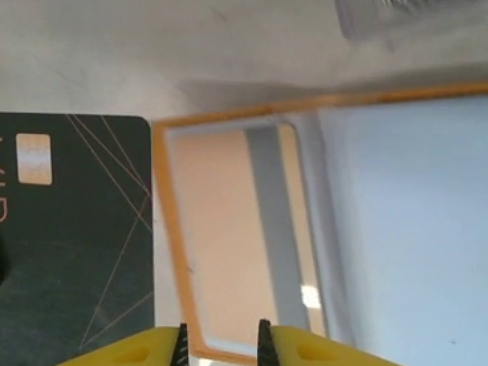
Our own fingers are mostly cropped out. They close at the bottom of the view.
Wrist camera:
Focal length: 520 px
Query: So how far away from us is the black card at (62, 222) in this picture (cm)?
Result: 11.6 cm
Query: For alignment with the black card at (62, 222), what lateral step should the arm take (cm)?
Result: left: 3.5 cm
